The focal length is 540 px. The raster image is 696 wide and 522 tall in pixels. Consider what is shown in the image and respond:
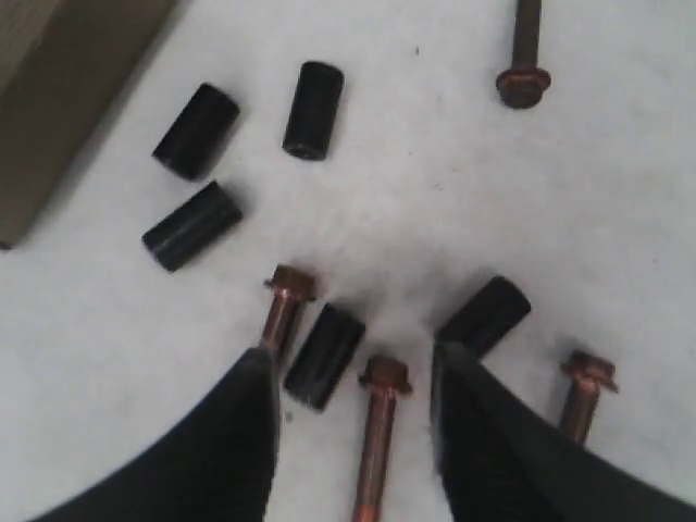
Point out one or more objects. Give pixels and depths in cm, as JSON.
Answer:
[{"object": "black sleeve", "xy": [324, 356], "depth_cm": 18.7}, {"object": "copper bolt", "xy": [380, 434], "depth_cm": 19.0}]

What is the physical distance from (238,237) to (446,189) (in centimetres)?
8.3

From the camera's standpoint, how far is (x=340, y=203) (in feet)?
0.682

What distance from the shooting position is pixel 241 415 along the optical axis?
0.088 metres

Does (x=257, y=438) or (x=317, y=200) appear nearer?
(x=257, y=438)

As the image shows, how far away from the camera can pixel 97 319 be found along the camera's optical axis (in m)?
0.200

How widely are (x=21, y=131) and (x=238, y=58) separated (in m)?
0.082

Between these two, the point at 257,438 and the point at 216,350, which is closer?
the point at 257,438

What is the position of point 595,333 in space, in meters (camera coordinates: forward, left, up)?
(0.204, -0.093, -0.036)

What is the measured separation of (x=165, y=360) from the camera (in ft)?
0.653

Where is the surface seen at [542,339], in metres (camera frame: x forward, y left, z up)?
(0.204, -0.073, -0.039)

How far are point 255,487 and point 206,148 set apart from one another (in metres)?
0.133

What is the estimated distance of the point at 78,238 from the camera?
0.668 ft

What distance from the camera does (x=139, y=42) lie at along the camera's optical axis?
20.6 cm

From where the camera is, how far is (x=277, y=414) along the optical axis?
118mm

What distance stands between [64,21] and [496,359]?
0.185 meters

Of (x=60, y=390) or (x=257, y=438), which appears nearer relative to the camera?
(x=257, y=438)

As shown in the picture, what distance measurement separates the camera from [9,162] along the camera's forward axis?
17.4 cm
